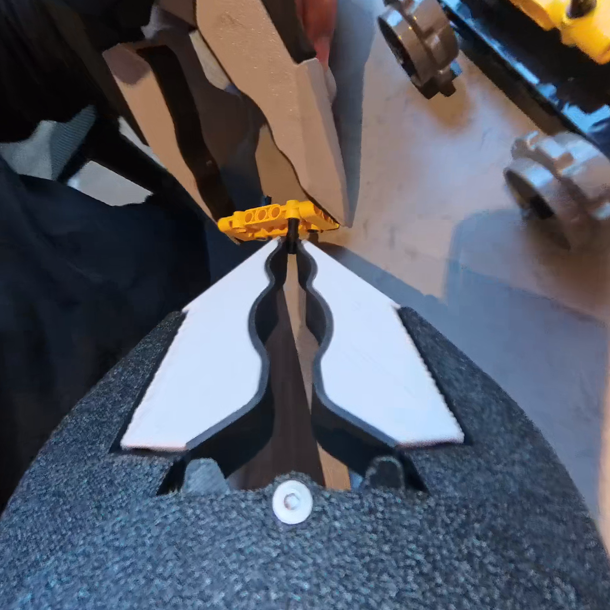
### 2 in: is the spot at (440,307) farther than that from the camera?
yes

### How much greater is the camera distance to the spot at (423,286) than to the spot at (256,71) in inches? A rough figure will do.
1 in

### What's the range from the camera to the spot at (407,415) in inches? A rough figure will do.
3 in

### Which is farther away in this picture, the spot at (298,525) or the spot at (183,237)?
the spot at (183,237)

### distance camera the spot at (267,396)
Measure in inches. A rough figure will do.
3 in

